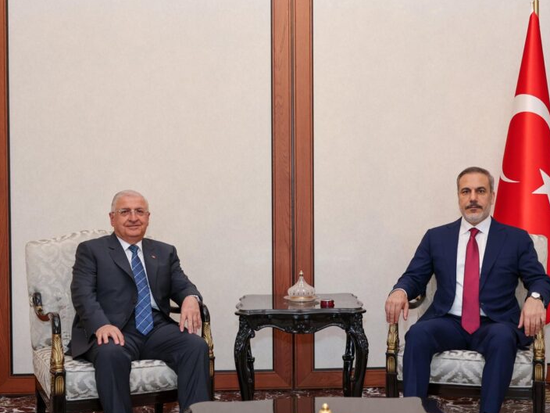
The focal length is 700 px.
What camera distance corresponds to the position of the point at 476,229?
3.56m

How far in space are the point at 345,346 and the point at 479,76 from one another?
1986mm

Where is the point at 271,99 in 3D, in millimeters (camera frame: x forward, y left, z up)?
(4578, 22, 693)

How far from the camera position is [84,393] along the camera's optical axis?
3056 mm

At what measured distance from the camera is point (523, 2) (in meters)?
4.62

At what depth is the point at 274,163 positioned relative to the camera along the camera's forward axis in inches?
180

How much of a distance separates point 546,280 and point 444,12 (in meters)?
2.07

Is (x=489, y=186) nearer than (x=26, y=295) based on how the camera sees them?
Yes

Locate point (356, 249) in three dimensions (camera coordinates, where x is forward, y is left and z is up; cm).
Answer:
(458, -54, -28)

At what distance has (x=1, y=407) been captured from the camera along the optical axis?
4.23 m

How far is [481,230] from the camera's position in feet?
11.7

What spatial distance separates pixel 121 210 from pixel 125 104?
49.8 inches

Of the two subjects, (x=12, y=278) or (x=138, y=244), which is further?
(x=12, y=278)

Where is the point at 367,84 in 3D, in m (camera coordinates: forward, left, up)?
(4.59, -0.61, 0.80)

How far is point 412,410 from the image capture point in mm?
2378

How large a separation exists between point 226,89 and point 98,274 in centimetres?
168

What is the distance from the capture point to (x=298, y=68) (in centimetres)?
456

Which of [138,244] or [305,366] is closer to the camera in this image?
[138,244]

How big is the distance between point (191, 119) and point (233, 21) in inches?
27.2

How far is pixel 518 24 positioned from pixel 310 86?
1.45m

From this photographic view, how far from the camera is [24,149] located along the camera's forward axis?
4529mm
